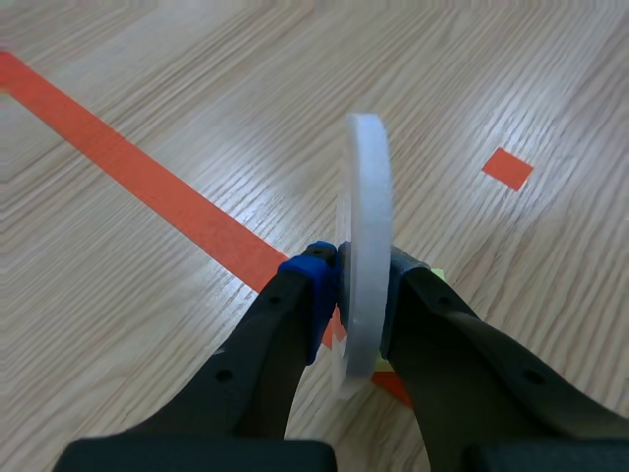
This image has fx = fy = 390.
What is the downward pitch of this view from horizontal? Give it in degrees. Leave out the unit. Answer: 62
